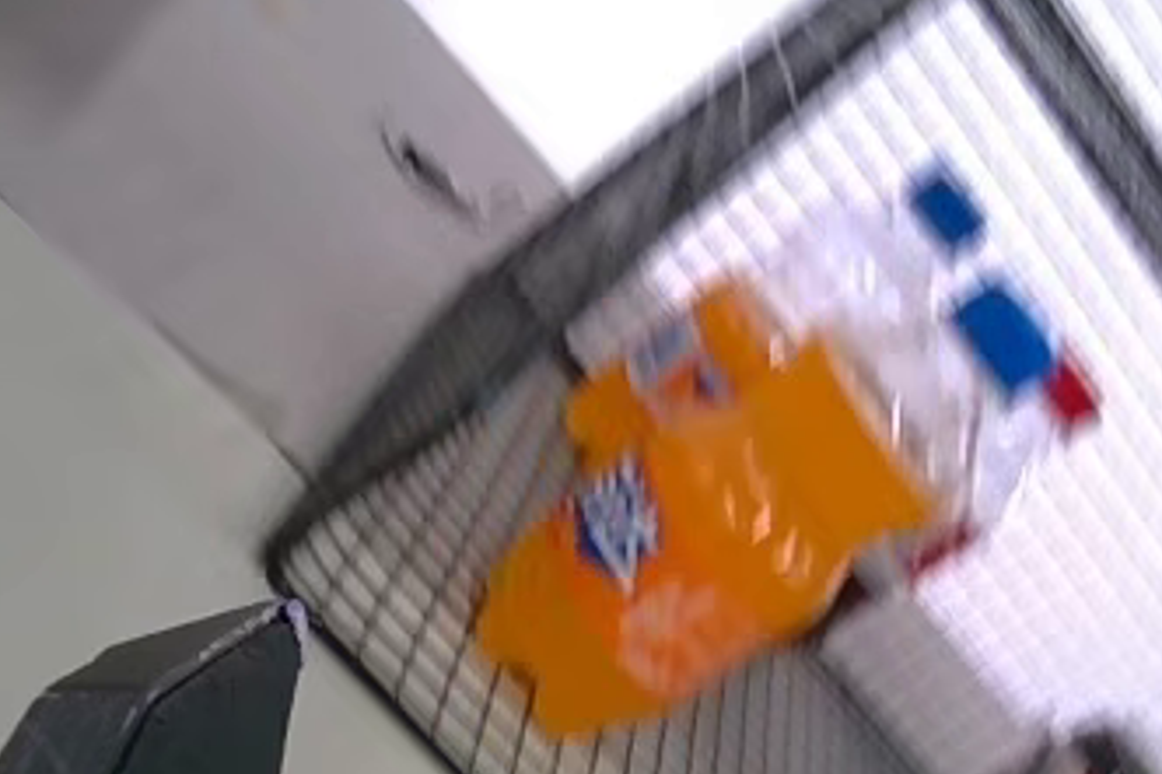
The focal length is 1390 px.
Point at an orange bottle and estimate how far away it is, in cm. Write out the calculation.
Location: (708, 544)
Endpoints: (517, 671), (877, 428)
Apparent size = √((877 - 517)² + (671 - 428)²) = 434 px
Actual size ≈ 11.2 cm
Distance from the camera = focal length · actual size / apparent size = 1390 · 11.2 / 434 = 35.9 cm
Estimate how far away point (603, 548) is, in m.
0.348
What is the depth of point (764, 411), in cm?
34.4
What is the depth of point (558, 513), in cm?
36.4
